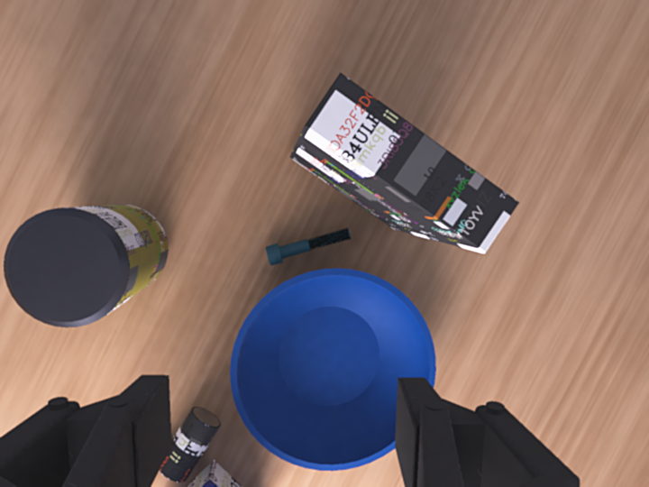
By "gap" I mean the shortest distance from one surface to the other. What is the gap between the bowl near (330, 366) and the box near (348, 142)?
1.5 in.
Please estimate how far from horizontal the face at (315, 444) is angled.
52 degrees.
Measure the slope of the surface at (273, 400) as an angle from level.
41 degrees.
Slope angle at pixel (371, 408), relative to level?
39 degrees.
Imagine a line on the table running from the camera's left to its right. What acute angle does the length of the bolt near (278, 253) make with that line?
15 degrees.
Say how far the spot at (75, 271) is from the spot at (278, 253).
6.1 in.
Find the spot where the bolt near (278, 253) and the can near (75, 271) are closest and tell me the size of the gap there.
2.9 in.
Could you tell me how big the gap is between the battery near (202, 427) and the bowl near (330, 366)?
1.2 in.
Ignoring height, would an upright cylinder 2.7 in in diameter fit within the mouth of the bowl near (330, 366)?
Yes.
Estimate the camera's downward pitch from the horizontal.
83 degrees.
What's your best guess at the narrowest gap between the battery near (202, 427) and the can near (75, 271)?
3.9 in.
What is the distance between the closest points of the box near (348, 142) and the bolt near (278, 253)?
0.8 in.
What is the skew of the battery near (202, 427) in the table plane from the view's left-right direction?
57 degrees.
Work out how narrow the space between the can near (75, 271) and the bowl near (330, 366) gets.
2.8 in.
